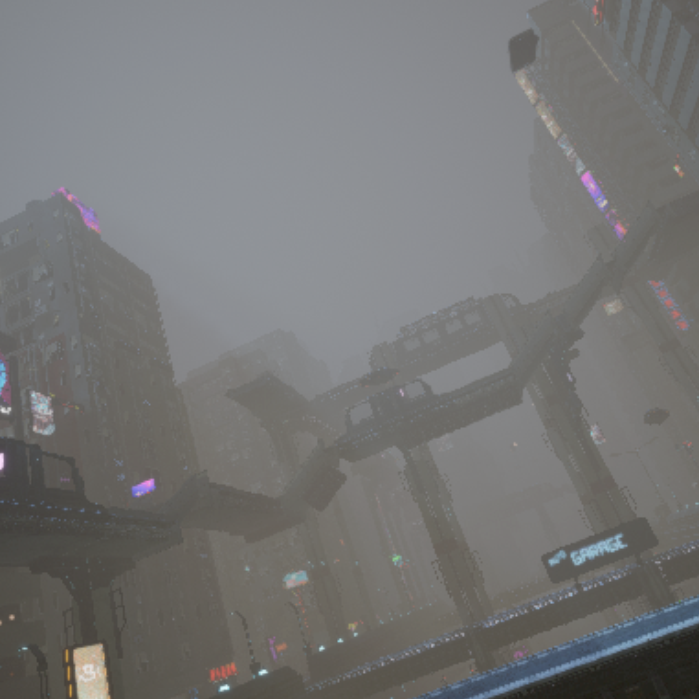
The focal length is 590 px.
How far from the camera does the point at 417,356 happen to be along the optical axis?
247 feet

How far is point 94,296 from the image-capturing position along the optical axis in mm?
60784

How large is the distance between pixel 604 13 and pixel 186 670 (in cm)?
7406

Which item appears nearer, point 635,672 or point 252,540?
point 635,672

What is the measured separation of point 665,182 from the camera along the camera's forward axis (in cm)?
7168

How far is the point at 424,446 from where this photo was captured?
69346 mm

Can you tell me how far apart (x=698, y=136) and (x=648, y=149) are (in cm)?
2123

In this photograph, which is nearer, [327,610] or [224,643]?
[224,643]

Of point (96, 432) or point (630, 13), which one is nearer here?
point (96, 432)

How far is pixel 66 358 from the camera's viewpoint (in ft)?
174

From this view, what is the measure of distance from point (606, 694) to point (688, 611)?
3.52 m

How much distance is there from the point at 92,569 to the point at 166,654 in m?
18.1

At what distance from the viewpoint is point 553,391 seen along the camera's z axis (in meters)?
57.3

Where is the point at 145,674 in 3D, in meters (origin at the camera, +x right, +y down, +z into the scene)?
(-14.69, 23.51, 43.51)

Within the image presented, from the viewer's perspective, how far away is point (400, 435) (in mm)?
56435

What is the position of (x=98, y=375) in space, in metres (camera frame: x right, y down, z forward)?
(-22.52, 2.25, 53.63)

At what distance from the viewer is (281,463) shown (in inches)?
2933

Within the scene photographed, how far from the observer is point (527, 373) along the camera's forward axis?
5495 centimetres

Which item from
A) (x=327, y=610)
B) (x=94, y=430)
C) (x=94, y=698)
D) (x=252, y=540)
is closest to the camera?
(x=94, y=698)

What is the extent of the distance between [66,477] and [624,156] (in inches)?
2925

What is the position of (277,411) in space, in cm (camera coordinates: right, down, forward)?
(-884, 775, 7409)

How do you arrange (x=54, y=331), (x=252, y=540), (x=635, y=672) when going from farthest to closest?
1. (x=252, y=540)
2. (x=54, y=331)
3. (x=635, y=672)

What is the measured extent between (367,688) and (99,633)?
72.6ft
